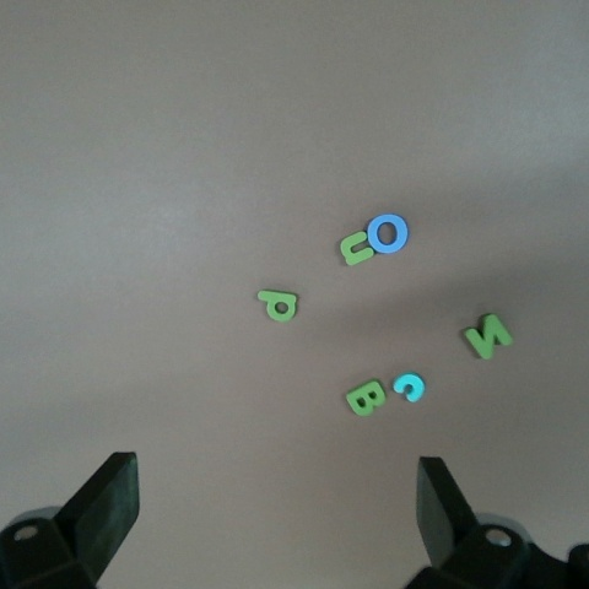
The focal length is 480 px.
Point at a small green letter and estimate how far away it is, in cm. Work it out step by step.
Location: (366, 398)
Opposite edges: (351, 408), (382, 390)
Size in the image = √((382 − 351)² + (408 − 390)²) = 36 px
Actual size ≈ 3.1 cm
Depth = focal length × actual size / size in the image = 480 × 3.1 / 36 = 41.3 cm
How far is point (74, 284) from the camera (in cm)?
40.8
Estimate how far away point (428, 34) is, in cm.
37.3
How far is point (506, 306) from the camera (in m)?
0.412
